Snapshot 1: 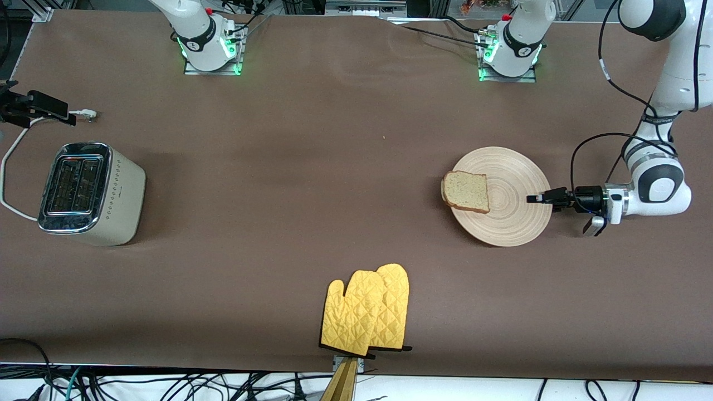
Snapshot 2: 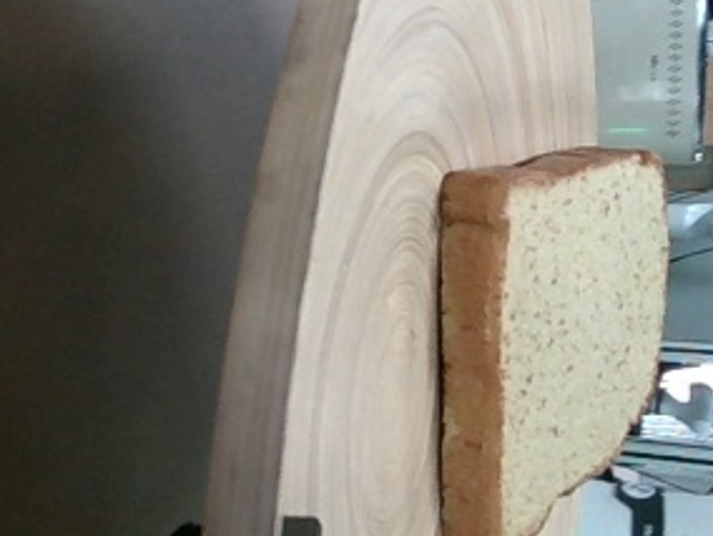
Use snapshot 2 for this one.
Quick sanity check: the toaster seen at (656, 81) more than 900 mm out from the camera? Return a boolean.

true

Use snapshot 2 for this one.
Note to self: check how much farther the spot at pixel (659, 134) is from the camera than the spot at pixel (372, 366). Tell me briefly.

Around 1010 mm, I think.

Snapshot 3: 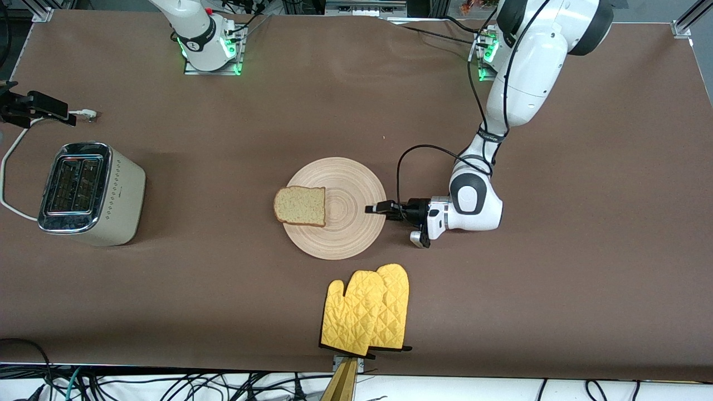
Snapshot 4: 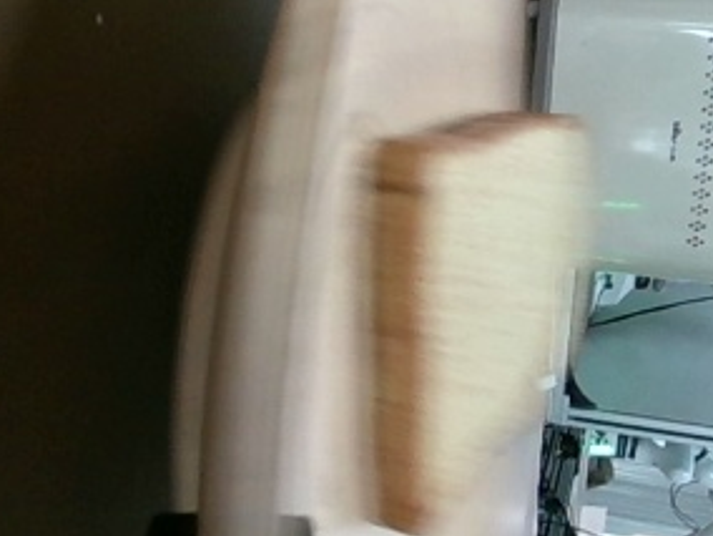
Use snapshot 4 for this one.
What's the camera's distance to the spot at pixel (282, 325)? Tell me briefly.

About 105 mm from the camera.

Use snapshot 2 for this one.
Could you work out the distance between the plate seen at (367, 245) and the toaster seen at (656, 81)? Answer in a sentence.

I'd say 1092 mm.

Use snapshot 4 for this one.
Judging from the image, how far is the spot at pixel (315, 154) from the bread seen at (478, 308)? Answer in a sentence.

It comes to 105 mm.

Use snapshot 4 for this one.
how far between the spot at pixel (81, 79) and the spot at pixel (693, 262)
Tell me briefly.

676 mm

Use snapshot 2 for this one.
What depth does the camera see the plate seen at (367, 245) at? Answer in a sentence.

It's roughly 170 mm from the lens.

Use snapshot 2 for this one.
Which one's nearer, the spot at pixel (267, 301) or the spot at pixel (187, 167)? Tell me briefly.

The spot at pixel (267, 301), it seems.

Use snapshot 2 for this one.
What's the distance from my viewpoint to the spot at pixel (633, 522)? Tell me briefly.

Looks like 1165 mm.

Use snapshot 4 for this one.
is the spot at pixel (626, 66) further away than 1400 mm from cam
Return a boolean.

false

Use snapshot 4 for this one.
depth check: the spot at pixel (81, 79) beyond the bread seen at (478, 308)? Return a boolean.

false

